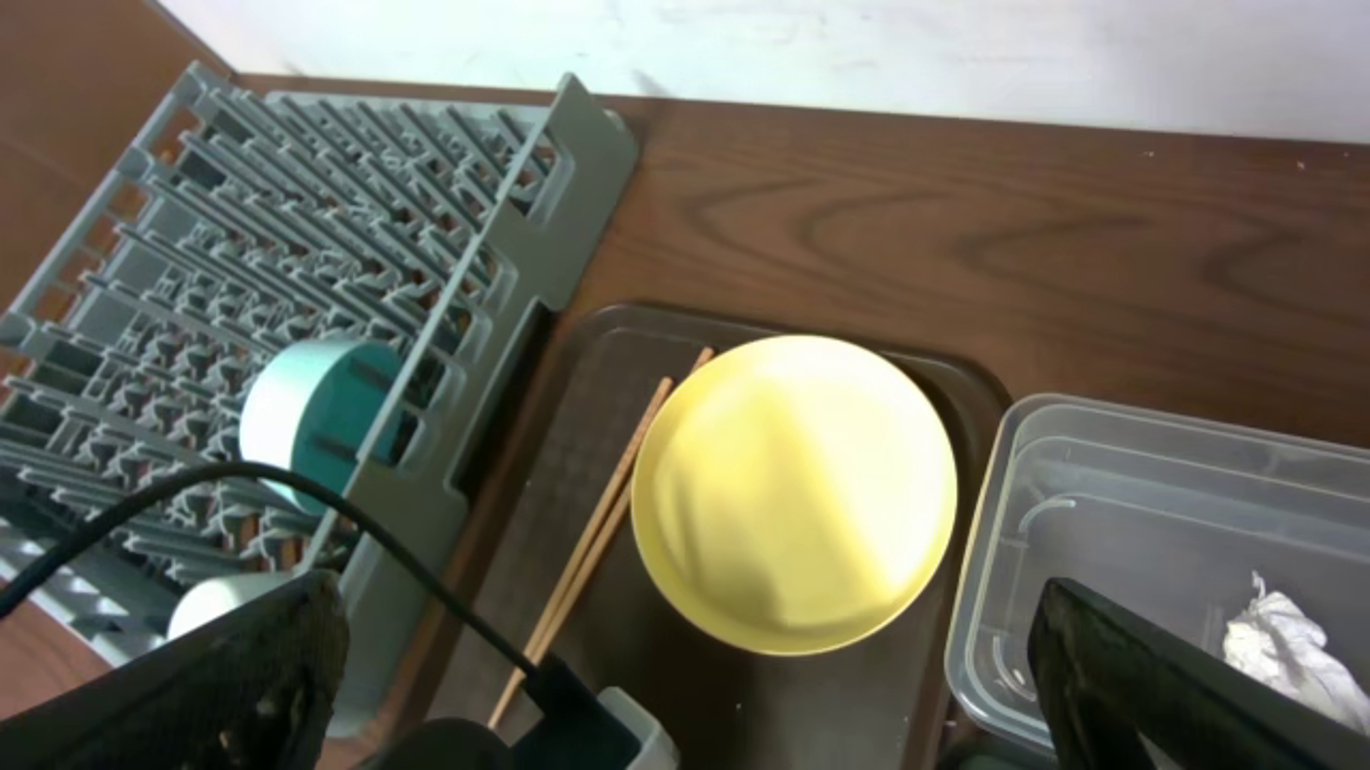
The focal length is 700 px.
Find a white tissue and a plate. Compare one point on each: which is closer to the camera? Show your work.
White tissue: pixel (1272, 644), depth ≈ 29.4 cm
Plate: pixel (797, 463), depth ≈ 41.6 cm
Depths: 29.4 < 41.6
Closer: white tissue
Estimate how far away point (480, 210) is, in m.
0.579
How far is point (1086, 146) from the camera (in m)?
0.438
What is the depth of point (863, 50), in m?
0.462
